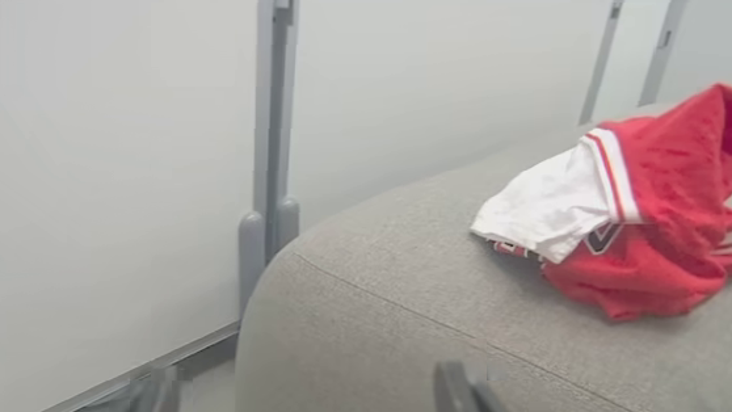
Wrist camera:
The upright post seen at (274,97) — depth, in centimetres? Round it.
Somewhere near 83 centimetres.

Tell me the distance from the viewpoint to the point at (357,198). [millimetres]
Close to 1045 millimetres.

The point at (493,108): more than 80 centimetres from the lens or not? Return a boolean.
true

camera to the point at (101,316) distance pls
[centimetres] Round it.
I'd say 71 centimetres.

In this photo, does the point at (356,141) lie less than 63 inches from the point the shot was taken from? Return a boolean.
true

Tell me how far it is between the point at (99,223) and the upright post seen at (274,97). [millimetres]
Around 279 millimetres, point to point.

